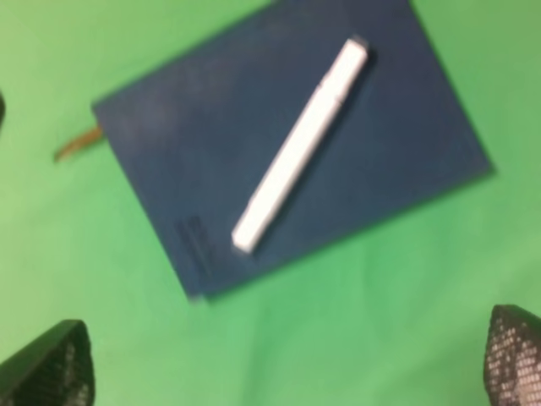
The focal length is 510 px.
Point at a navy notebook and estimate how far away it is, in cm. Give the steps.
Position in the image: (194, 144)
Opposite edges: (143, 207), (437, 59)
Size in pixels = sqrt((437 - 143)^2 + (207 - 59)^2) = 329 px
Actual size: about 21.3 cm
Distance = focal length * actual size / size in pixels = 510 * 21.3 / 329 = 33.0 cm
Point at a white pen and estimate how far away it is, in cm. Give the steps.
Position in the image: (300, 149)
Opposite edges: (238, 249), (361, 42)
Size in pixels = sqrt((361 - 238)^2 + (249 - 42)^2) = 241 px
Actual size: about 15.1 cm
Distance = focal length * actual size / size in pixels = 510 * 15.1 / 241 = 32.0 cm
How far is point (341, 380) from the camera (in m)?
0.342
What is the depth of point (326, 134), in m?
0.315
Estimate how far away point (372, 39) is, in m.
0.305
